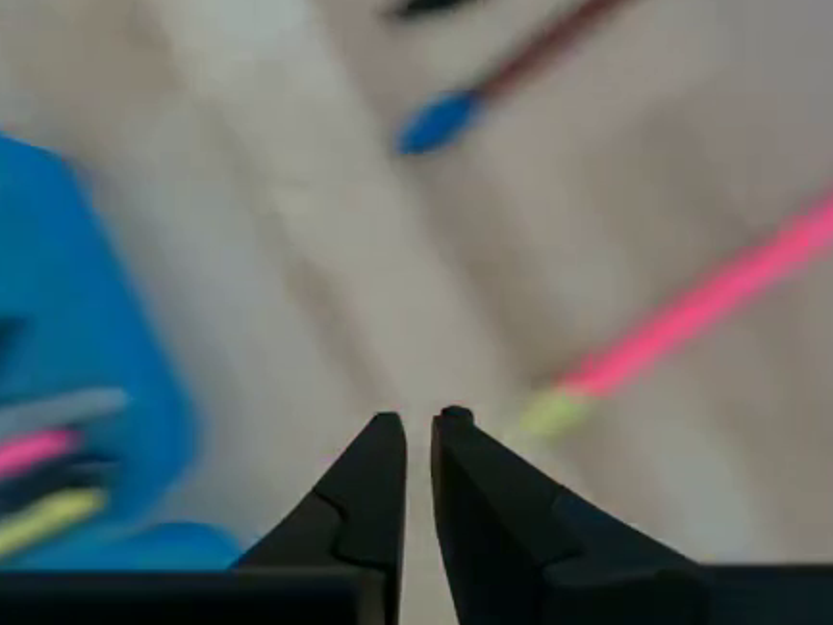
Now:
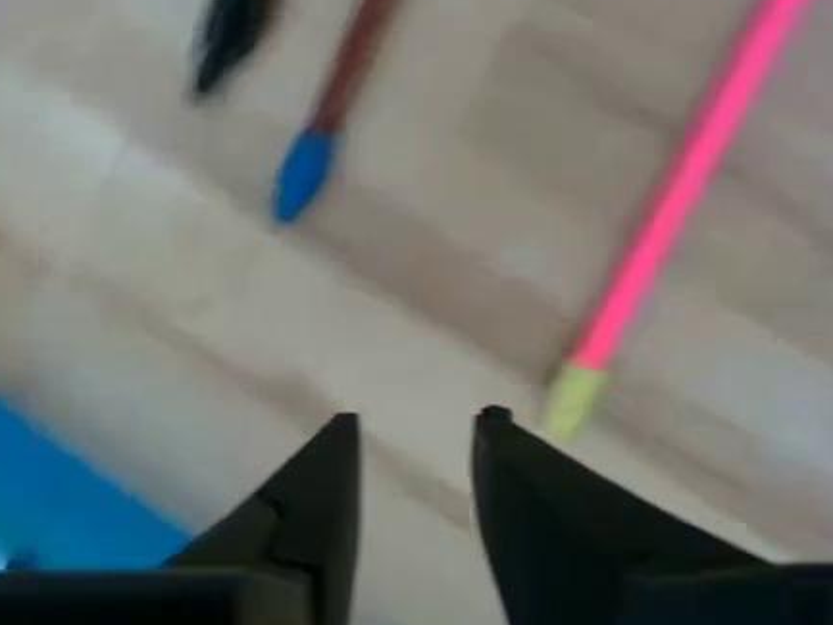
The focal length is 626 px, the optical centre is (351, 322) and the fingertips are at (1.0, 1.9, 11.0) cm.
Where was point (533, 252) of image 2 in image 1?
[583, 279]
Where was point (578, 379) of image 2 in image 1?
[561, 400]
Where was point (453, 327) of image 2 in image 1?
[487, 310]
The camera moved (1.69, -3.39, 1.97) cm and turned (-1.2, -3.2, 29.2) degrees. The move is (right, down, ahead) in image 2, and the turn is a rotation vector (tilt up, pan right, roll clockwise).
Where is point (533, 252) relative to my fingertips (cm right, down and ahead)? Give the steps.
In image 1: (583, 279)
Lens distortion: small
Corrected for the turn = (583, 279) rotated by (1.2, 3.2, -29.2) degrees = (568, 146)
Shift in y = 146 − 252 = -106 px
Pixels from centre = 146 − 322 = -176 px
Depth = (focal length × move down − pixels from centre × move ahead) ÷ shift = (626 × (-3.39) − (-176) × 1.97) ÷ (-106) = (-2122.14 − (-346.72)) ÷ (-106) = -1775.42 ÷ (-106) = 16.7 cm
Right of the camera = (x − centre x) × depth ÷ focal length = (533 − 351) × 16.7 ÷ 626 = 4.9 cm
Down from the camera = (y − centre y) × depth ÷ focal length = (252 − 322) × 16.7 ÷ 626 = -1.9 cm
Offset = (right, down, depth) − fingertips = (4.9, -1.9, 16.7) − (1.0, 1.9, 11.0) = (3.9, -3.8, 5.7) cm
If I closed now, would that point be between the fingertips? no
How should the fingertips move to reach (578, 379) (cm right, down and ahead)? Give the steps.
In image 1: (561, 400)
Lens distortion: small
Corrected for the turn = (561, 400) rotated by (1.2, 3.2, -29.2) degrees = (608, 265)
Shift in y = 265 − 379 = -114 px
Pixels from centre = 265 − 322 = -57 px
Depth = (focal length × move down − pixels from centre × move ahead) ÷ shift = (626 × (-3.39) − (-57) × 1.97) ÷ (-114) = (-2122.14 − (-112.29)) ÷ (-114) = -2009.85 ÷ (-114) = 17.6 cm
Right of the camera = (x − centre x) × depth ÷ focal length = (578 − 351) × 17.6 ÷ 626 = 6.4 cm
Down from the camera = (y − centre y) × depth ÷ focal length = (379 − 322) × 17.6 ÷ 626 = 1.6 cm
Offset = (right, down, depth) − fingertips = (6.4, 1.6, 17.6) − (1.0, 1.9, 11.0) = (5.4, -0.3, 6.6) cm
If I closed now, would that point be between the fingertips? no
